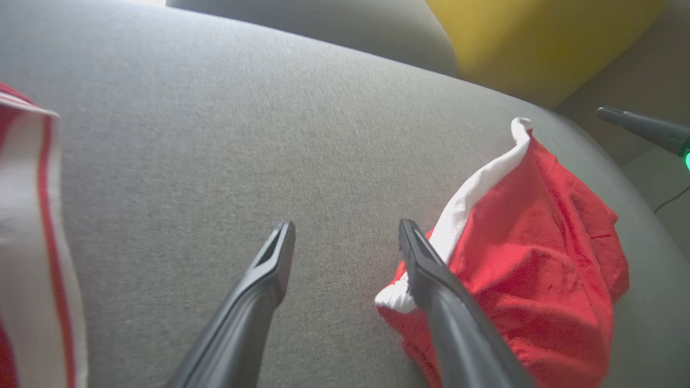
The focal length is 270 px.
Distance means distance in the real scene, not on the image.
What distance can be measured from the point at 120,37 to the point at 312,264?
0.229 meters

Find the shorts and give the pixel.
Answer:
(539,243)

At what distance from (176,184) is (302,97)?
12.5 cm

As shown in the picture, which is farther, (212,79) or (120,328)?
(212,79)

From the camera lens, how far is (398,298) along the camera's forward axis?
0.408 feet

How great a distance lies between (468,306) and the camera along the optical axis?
66 millimetres

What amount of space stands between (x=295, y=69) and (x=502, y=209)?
21.2 centimetres

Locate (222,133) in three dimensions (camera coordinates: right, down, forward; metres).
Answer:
(-0.082, -0.035, 0.178)

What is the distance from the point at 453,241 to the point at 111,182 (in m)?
0.190

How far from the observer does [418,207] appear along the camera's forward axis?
8.04 inches

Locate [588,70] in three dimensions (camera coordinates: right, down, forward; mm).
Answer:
(550, -256, 559)

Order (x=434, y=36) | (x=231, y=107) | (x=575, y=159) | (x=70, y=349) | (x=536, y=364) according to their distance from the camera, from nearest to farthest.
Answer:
(x=70, y=349)
(x=536, y=364)
(x=231, y=107)
(x=575, y=159)
(x=434, y=36)

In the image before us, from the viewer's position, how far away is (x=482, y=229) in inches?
6.58

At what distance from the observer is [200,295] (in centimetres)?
12.6

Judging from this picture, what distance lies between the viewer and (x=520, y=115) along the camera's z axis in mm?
384

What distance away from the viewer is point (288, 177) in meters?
0.178

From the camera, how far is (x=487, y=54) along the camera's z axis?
57.0 centimetres

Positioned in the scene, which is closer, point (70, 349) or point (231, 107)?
point (70, 349)
